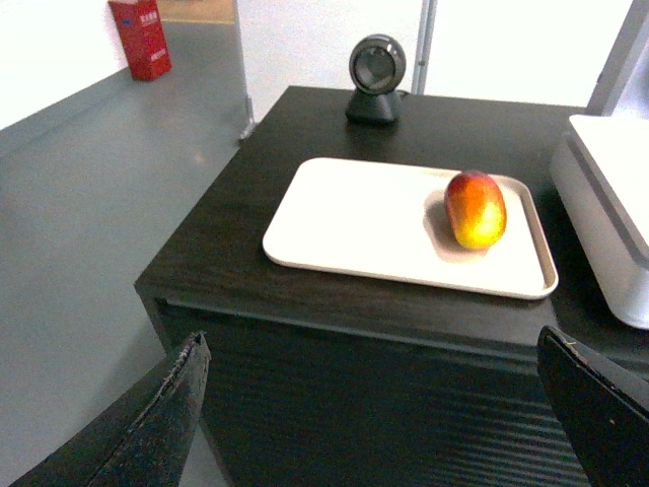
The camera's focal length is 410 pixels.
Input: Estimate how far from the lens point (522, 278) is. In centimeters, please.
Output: Around 41.2 centimeters
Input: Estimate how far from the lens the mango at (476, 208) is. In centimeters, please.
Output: Around 42.2 centimeters
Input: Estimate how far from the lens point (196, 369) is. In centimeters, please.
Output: Around 9.4 centimeters
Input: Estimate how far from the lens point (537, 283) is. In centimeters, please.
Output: Around 40.6 centimeters
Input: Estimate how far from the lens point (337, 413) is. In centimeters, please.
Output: Around 46.7 centimeters
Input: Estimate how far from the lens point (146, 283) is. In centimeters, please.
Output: Around 41.1 centimeters
